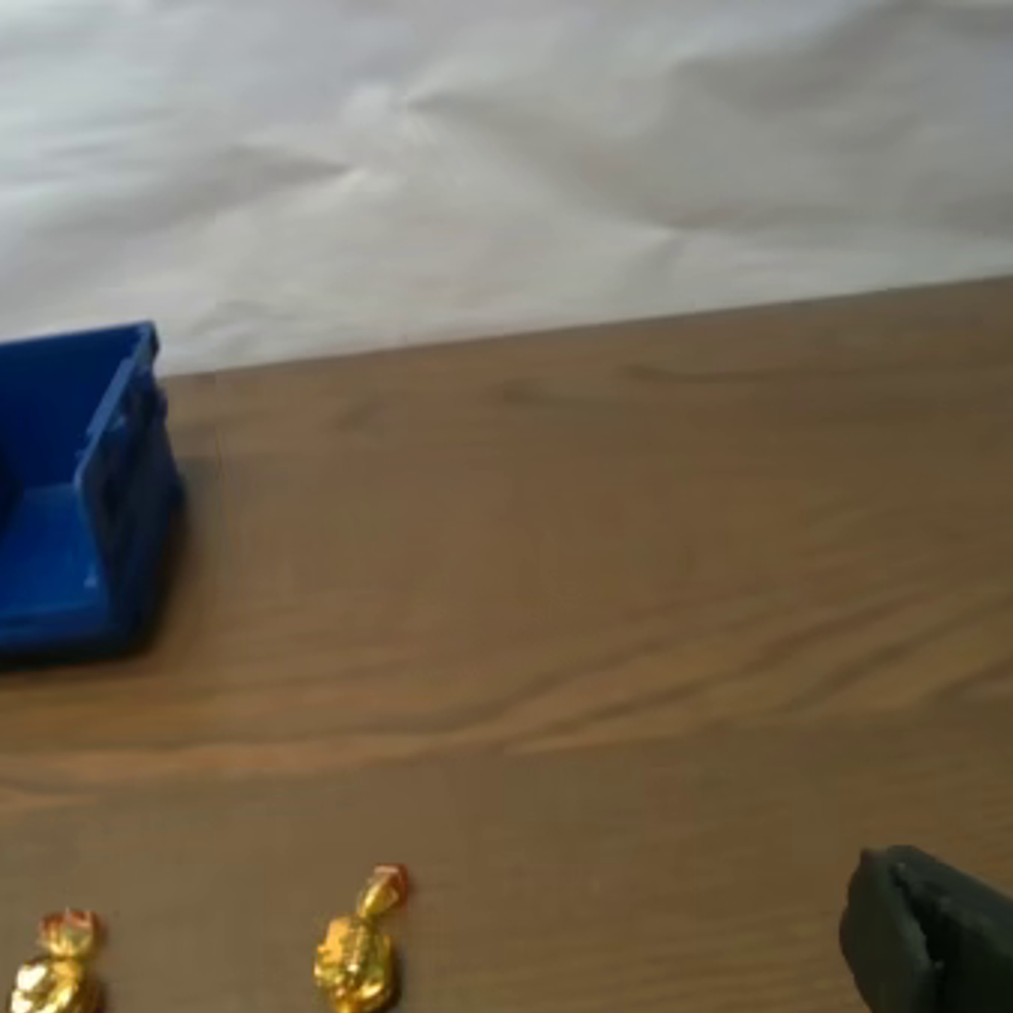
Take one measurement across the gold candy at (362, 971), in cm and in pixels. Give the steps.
True size: about 2.1 cm
Opposite edges: (317, 966), (397, 975)
Size in the image = sqrt((397 - 317)^2 + (975 - 966)^2) = 81 px
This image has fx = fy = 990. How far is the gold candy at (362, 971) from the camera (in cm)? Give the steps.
Depth = focal length * true size / size in the image = 990 * 2.1 / 81 = 25.7 cm
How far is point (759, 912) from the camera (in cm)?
26.8
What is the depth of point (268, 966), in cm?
27.0
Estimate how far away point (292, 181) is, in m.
0.531
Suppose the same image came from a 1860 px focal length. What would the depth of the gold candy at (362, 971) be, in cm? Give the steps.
Depth = focal length * true size / size in the image = 1860 * 2.1 / 81 = 48.2 cm
